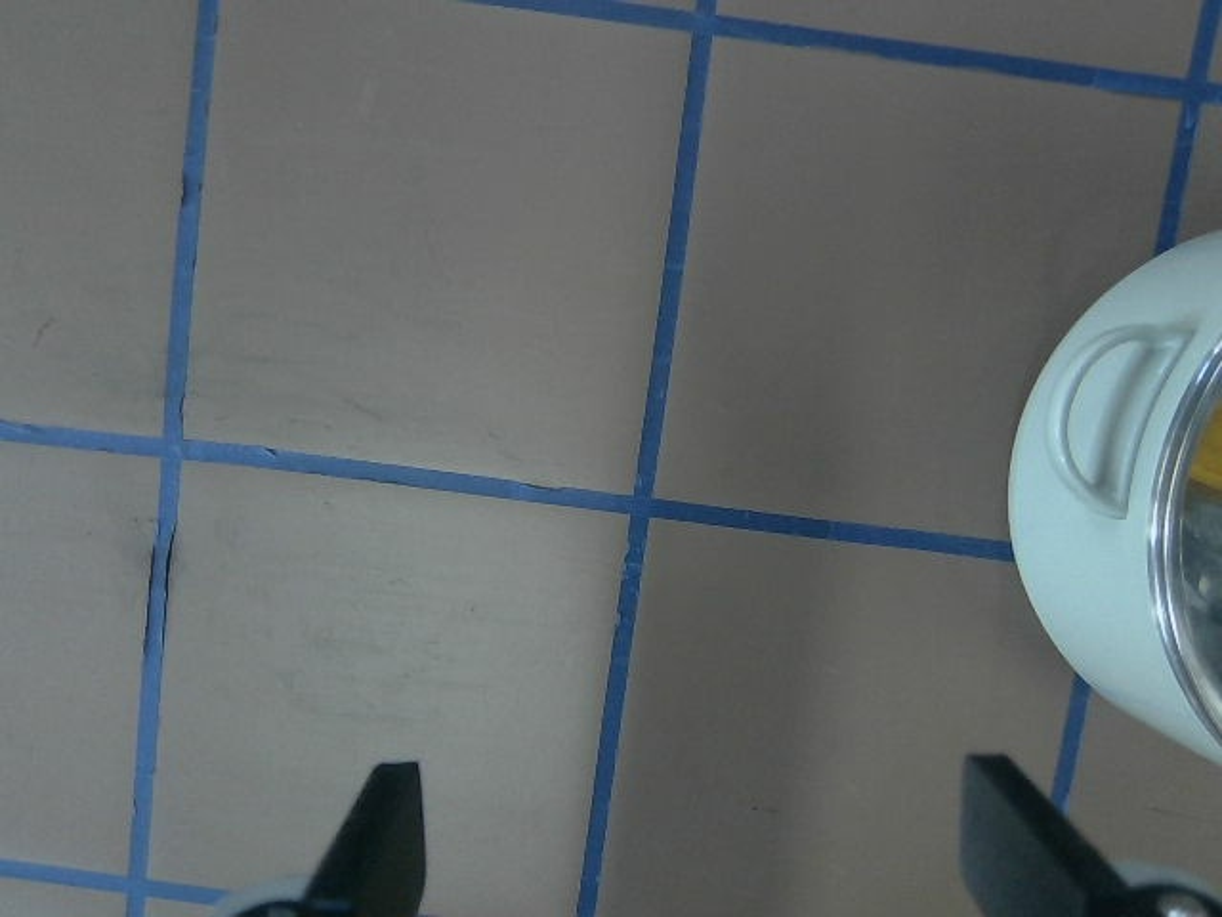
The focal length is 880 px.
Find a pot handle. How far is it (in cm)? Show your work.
Pixel: (1159, 342)
Endpoints: (1075, 492), (1135, 325)
Apparent size = √((1135 − 1075)² + (492 − 325)²) = 177 px
Actual size ≈ 6.7 cm
Distance from the camera = focal length × actual size / apparent size = 880 × 6.7 / 177 = 33.3 cm
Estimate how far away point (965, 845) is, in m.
0.145
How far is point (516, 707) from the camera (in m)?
0.463
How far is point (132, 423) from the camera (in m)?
0.449
